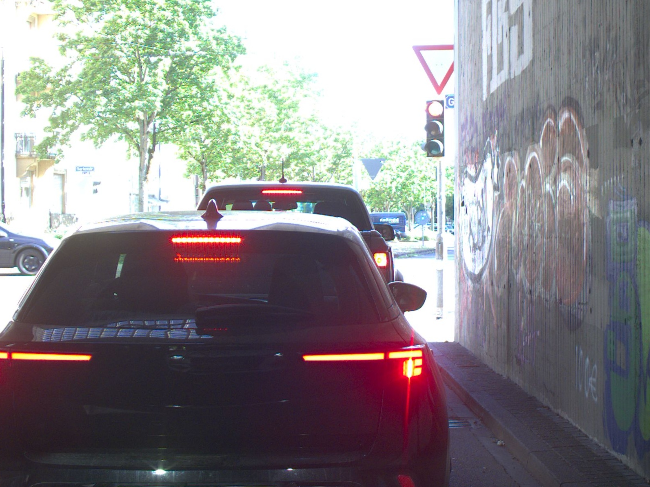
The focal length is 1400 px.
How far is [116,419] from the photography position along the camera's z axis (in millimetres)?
4582

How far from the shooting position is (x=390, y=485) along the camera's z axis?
4.63 m

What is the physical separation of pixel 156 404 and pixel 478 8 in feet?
37.3

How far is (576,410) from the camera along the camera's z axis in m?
9.65

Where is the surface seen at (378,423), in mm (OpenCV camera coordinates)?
(180, 605, 4736)

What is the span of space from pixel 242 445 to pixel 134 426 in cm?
39

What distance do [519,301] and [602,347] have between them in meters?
3.34

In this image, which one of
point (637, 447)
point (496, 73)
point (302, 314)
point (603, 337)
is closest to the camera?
point (302, 314)

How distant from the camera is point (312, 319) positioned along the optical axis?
4.92 m

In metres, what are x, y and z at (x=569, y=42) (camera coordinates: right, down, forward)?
(1.73, -1.41, 9.87)

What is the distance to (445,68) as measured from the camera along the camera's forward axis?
19.9m

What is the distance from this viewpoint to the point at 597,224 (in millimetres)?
9065

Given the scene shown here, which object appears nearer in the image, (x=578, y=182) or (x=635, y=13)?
(x=635, y=13)

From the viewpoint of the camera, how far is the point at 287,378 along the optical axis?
15.1ft

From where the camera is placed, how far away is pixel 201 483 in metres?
4.54

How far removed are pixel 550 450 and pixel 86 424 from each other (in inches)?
185

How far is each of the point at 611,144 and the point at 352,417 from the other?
4377mm

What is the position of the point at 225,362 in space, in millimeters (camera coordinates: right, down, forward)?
(-328, 391, 4632)

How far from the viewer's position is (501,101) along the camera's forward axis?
1338cm

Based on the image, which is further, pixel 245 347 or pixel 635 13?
pixel 635 13

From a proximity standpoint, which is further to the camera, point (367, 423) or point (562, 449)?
point (562, 449)

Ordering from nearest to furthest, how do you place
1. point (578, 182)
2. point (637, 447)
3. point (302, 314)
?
point (302, 314)
point (637, 447)
point (578, 182)

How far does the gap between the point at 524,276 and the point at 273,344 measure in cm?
762
